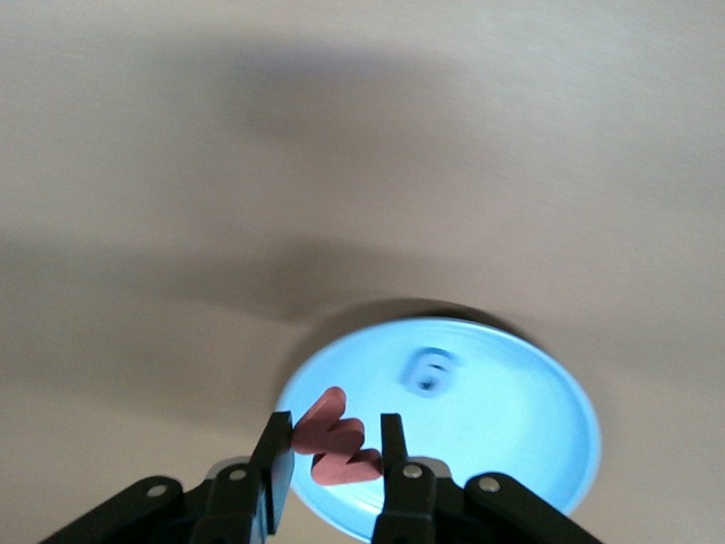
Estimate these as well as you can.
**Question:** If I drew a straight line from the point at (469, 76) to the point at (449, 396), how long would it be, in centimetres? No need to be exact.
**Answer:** The direct distance between the point at (469, 76) and the point at (449, 396) works out to 19 centimetres.

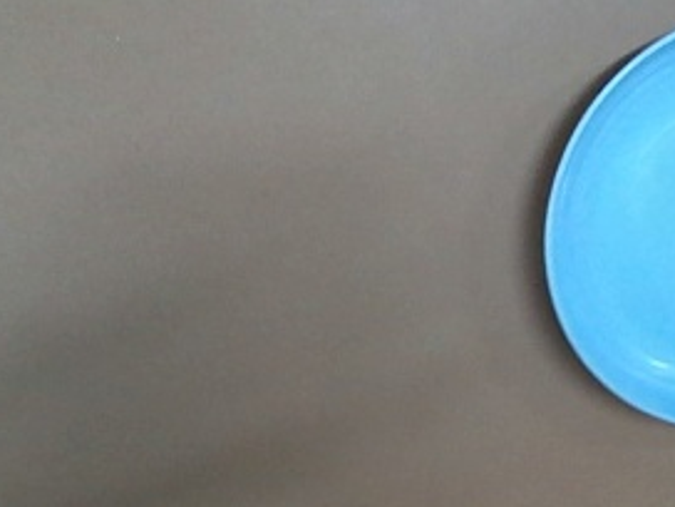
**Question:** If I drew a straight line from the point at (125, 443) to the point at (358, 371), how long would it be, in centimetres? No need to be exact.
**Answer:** The direct distance between the point at (125, 443) and the point at (358, 371) works out to 12 centimetres.

